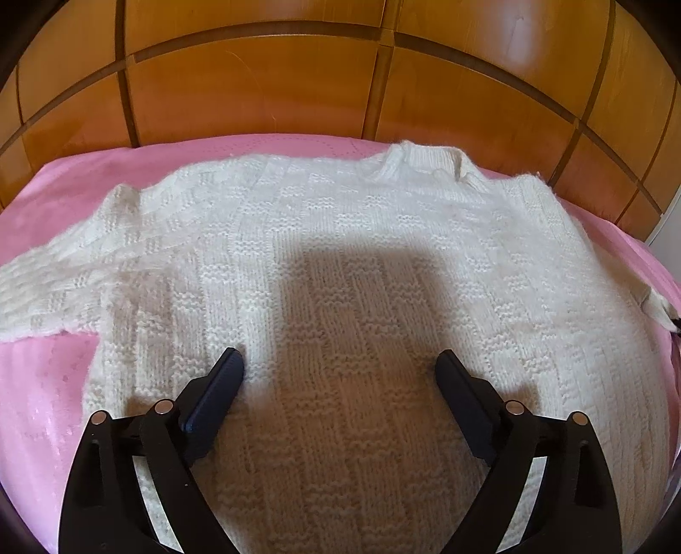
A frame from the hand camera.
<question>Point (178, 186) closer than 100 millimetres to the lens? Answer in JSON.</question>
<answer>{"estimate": false}</answer>
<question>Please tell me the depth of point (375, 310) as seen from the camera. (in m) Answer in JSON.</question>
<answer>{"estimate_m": 0.127}</answer>
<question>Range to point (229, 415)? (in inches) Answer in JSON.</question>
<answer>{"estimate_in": 3.5}</answer>
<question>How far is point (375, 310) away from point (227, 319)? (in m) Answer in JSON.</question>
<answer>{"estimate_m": 0.070}</answer>
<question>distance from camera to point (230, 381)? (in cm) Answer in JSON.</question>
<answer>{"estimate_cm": 9.0}</answer>
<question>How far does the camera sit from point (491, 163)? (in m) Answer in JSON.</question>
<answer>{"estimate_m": 0.362}</answer>
